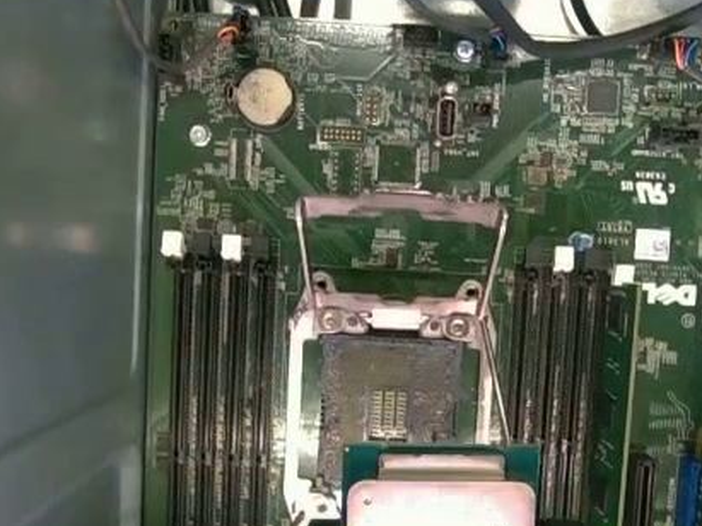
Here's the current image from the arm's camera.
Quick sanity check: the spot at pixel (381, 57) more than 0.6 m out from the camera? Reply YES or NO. NO
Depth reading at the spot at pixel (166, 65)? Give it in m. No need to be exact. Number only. 0.24
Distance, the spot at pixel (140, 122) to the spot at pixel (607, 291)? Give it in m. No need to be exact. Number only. 0.18
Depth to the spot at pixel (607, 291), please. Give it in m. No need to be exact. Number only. 0.24
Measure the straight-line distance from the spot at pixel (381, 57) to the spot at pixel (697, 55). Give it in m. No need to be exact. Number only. 0.12
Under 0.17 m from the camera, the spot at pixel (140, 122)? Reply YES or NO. NO
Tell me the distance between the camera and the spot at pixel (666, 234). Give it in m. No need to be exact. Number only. 0.24
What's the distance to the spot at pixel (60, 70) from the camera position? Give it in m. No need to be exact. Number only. 0.19
